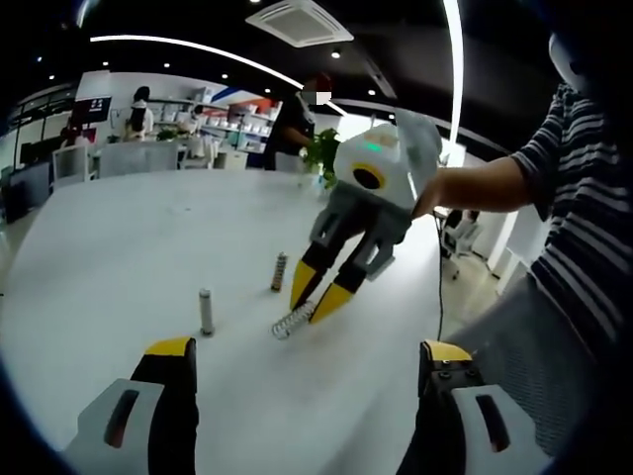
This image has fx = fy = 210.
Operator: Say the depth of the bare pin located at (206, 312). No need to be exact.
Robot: 0.17m.
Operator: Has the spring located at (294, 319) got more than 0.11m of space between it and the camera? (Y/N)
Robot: Y.
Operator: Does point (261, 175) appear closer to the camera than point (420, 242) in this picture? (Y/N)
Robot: N.
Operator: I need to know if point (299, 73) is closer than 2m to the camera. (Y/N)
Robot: N.
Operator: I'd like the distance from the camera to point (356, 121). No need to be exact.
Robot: 4.91m.
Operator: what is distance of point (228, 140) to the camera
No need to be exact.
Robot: 3.61m.
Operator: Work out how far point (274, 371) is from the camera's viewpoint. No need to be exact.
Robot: 0.17m.
